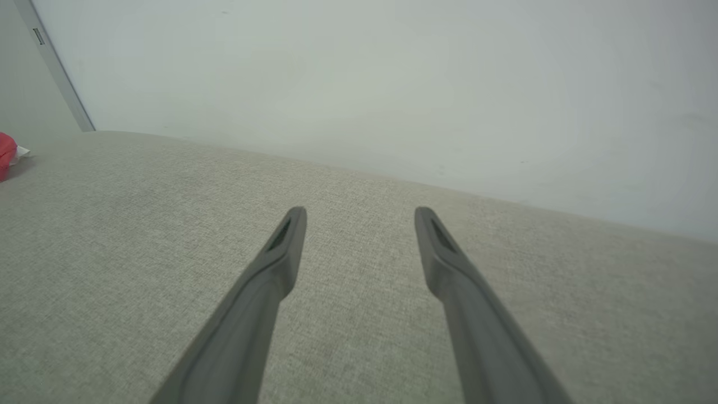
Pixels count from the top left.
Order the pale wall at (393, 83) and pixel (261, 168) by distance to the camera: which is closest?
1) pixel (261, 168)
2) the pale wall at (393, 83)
1)
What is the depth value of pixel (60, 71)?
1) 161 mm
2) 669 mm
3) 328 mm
2)
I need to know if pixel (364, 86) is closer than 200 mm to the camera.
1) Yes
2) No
2)
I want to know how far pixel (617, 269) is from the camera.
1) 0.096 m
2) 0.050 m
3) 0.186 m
3)
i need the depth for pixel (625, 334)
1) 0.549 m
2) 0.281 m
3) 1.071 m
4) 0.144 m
4)
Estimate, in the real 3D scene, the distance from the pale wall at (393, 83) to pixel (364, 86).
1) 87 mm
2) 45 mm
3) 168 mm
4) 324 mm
2)
